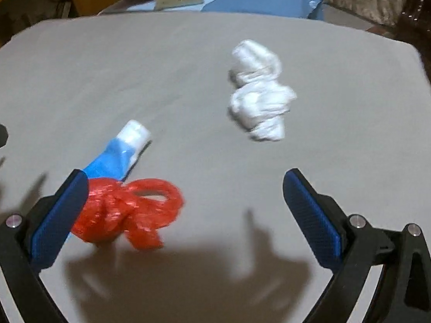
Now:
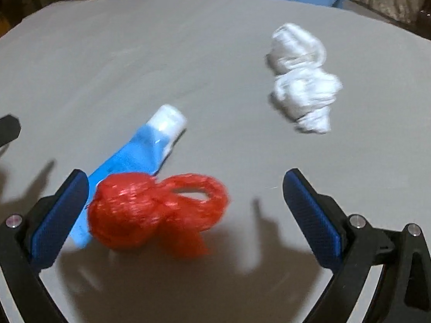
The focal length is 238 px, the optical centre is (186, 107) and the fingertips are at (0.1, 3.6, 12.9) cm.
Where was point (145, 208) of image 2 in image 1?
[108, 205]
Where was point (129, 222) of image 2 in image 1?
[95, 217]
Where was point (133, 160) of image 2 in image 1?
[105, 168]
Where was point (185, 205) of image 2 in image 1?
[144, 205]
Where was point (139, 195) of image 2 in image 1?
[104, 195]
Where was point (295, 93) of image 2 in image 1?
[247, 105]
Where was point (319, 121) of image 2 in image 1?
[272, 130]
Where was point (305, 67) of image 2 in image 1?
[260, 80]
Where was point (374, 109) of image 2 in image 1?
[332, 116]
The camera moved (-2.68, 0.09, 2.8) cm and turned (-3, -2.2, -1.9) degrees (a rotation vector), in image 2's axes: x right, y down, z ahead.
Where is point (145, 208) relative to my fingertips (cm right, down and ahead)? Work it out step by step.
Same point in image 1: (108, 205)
Lens distortion: too large to triangulate
Estimated depth: about 12.5 cm
Right of the camera: about -2.3 cm
Down from the camera: about 5.7 cm
Offset = (right, down, depth) - fingertips = (-2.3, 5.7, 12.5) - (0.1, 3.6, 12.9) = (-2.4, 2.1, -0.4) cm
Is that point where the fingertips would close? no
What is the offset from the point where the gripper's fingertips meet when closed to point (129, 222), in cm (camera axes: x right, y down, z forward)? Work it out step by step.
Same point in image 1: (95, 217)
Lens distortion: too large to triangulate
Estimated depth: about 12.0 cm
Right of the camera: about -3.2 cm
Down from the camera: about 6.5 cm
Offset = (right, down, depth) - fingertips = (-3.2, 6.5, 12.0) - (0.1, 3.6, 12.9) = (-3.3, 2.9, -0.9) cm
Is that point where the fingertips would close? no
